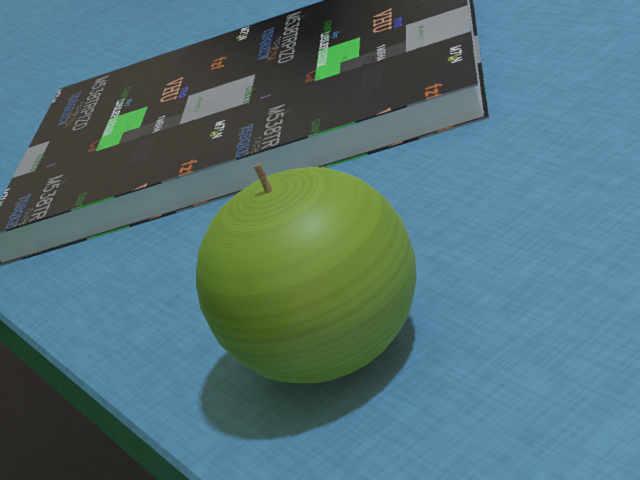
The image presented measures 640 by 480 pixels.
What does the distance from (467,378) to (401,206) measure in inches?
4.84

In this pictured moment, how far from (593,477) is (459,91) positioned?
235 mm

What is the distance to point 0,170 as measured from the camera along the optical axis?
2.337ft

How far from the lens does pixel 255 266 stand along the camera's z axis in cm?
39.8

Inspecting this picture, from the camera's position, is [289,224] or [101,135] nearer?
[289,224]

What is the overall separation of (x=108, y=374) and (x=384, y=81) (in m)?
0.188

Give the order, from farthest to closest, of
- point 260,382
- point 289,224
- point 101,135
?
point 101,135
point 260,382
point 289,224

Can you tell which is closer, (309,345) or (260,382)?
(309,345)

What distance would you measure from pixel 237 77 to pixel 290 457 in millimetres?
288

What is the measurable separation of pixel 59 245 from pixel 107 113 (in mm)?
102

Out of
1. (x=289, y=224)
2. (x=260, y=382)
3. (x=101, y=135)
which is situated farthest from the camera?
(x=101, y=135)

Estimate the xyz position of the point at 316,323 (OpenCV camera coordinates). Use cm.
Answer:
(-0.1, 2.6, 39.7)

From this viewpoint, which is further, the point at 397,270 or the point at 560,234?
the point at 560,234

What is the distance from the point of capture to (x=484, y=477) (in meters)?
0.369

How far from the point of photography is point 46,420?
1.903m

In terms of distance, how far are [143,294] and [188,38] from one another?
290mm

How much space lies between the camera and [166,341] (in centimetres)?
49.5

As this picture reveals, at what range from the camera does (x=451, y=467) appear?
1.237 feet

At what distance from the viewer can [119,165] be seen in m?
0.611

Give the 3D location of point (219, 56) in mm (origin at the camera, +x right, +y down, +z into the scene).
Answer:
(-54, -98, 686)

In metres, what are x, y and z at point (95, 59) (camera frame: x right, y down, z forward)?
(-0.142, -0.114, 0.815)

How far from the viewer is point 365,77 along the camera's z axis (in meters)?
0.593

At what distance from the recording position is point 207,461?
1.385 ft
